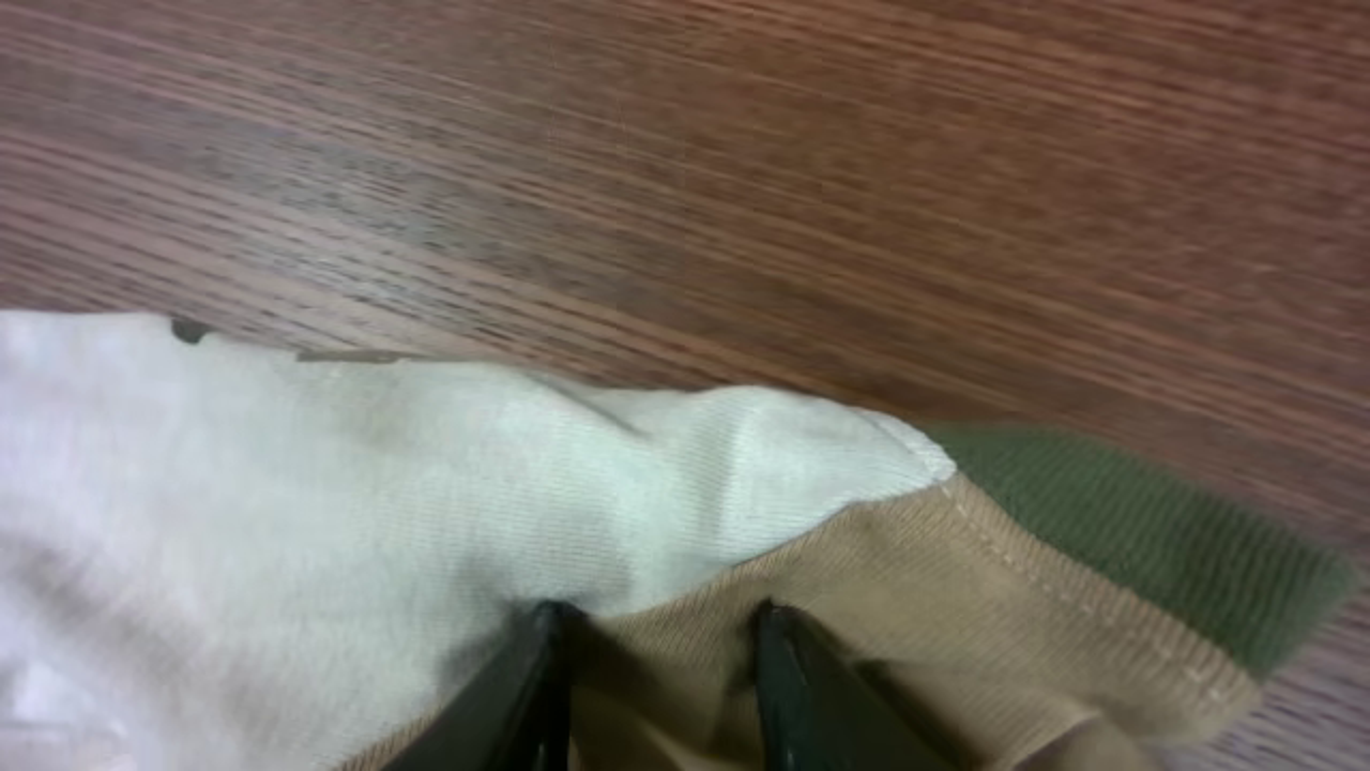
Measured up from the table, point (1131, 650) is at 0 mm.
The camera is 112 mm above the table.
